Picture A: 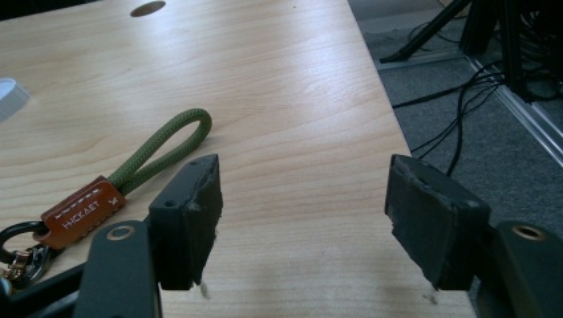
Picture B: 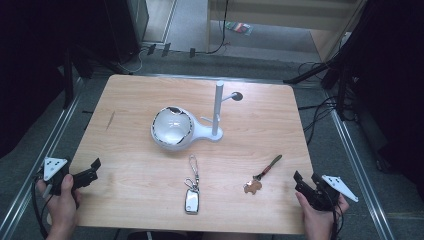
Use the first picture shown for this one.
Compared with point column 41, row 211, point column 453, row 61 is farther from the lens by one hundred five centimetres.
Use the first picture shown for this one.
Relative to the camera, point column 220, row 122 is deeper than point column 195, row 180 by eleven centimetres.
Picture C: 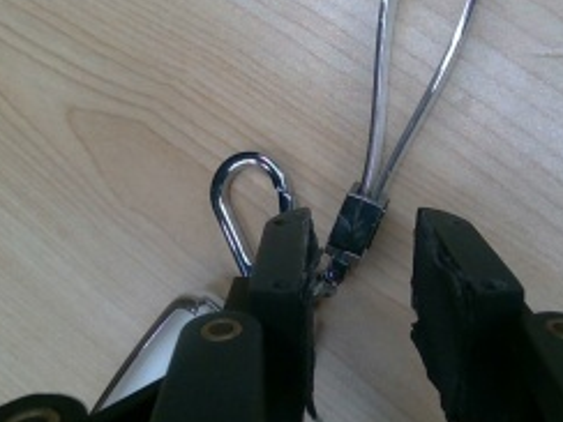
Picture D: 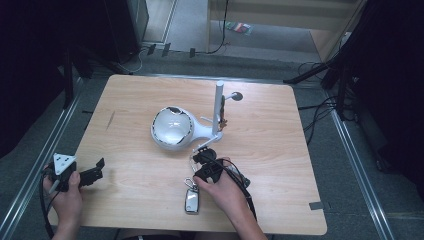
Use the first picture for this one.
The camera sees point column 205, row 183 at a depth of eight centimetres.
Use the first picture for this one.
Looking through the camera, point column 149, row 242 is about six centimetres away.
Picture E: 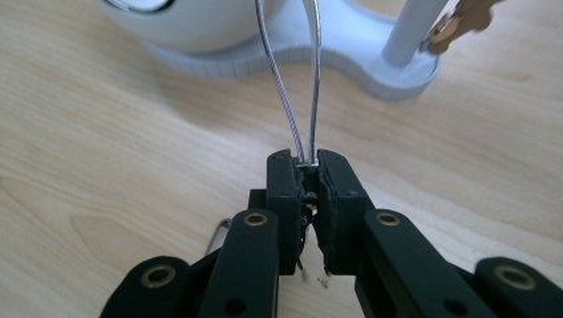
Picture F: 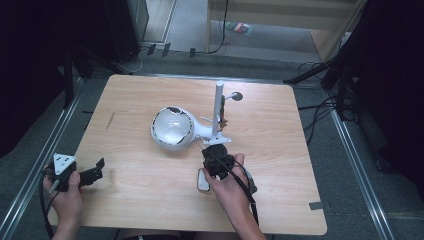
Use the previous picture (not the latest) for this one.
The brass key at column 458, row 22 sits sixteen centimetres from the camera.
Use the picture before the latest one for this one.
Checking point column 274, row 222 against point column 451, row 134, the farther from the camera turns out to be point column 451, row 134.
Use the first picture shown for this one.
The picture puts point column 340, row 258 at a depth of twelve centimetres.
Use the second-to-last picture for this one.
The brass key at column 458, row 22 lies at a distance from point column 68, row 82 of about twenty-six centimetres.
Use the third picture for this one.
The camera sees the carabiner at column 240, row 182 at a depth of fourteen centimetres.
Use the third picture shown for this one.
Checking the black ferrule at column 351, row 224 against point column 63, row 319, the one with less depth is the black ferrule at column 351, row 224.
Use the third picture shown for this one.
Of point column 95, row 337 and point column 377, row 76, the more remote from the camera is point column 95, row 337.
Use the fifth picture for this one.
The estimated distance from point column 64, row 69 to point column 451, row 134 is twenty-eight centimetres.
